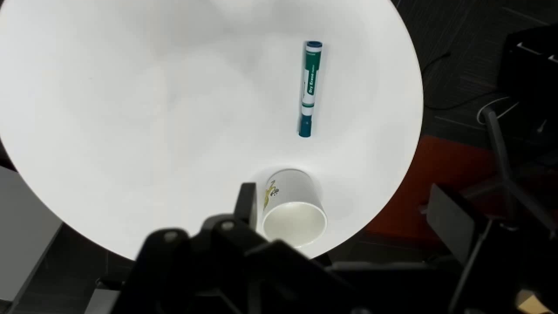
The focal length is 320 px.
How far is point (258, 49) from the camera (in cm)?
39.7
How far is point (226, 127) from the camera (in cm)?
45.7
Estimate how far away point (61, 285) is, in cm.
177.1
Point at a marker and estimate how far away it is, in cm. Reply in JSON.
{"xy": [312, 57], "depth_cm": 38.4}
